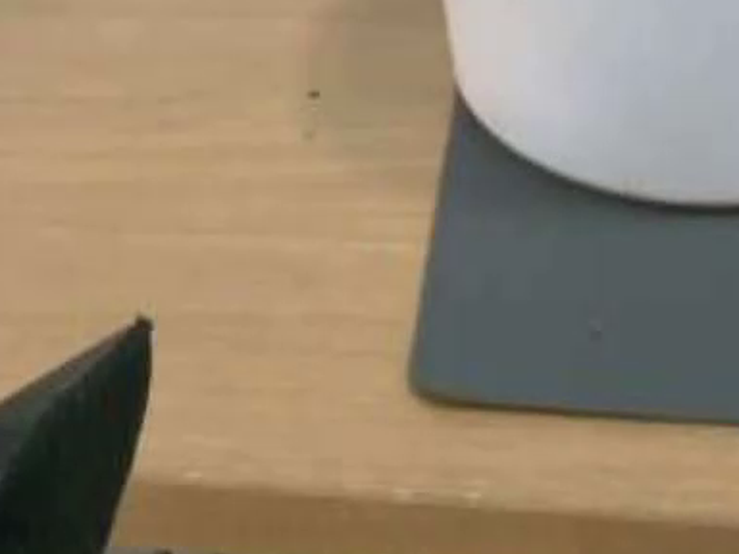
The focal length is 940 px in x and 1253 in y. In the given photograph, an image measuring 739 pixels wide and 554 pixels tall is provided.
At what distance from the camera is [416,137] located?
15.48 inches

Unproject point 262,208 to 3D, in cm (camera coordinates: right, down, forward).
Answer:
(-4.0, -1.9, 36.6)

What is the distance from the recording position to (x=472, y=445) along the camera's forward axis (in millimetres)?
275

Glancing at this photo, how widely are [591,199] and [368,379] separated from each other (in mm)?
107

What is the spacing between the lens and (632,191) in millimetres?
335

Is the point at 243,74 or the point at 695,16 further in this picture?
the point at 243,74

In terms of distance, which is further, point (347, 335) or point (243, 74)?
point (243, 74)

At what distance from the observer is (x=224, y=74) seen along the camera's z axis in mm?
448

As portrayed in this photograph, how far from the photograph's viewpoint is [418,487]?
26.8cm

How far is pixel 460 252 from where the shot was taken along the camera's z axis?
0.330 metres

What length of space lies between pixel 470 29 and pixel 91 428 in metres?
0.266

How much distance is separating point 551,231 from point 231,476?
13.3 cm

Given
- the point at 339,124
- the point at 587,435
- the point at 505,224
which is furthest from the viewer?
the point at 339,124

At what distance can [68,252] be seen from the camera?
1.176 feet

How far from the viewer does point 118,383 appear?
0.392 feet

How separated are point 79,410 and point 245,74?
35.0 centimetres

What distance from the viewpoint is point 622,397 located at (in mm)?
277

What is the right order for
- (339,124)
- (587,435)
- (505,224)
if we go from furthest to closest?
(339,124) > (505,224) > (587,435)

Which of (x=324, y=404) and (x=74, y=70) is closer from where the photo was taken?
(x=324, y=404)

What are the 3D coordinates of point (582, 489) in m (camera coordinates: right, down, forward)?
(0.061, 0.045, 0.260)

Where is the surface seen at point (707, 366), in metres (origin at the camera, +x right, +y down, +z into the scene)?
(0.104, 0.020, 0.281)

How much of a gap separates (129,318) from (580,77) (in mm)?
166

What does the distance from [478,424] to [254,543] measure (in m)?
0.074
